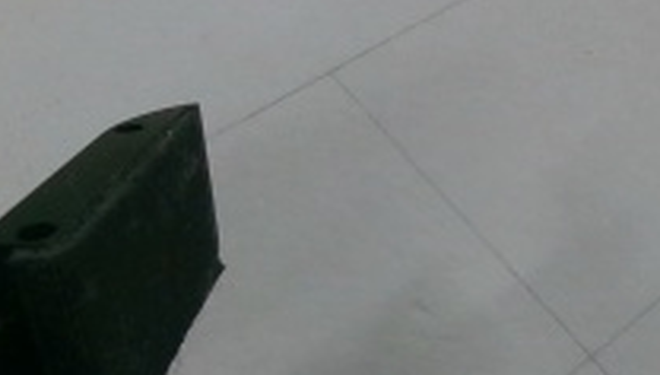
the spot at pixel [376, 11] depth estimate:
18.5 centimetres.
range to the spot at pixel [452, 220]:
14.8 centimetres.
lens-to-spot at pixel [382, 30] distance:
18.1 centimetres.
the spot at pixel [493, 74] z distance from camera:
16.9 centimetres.
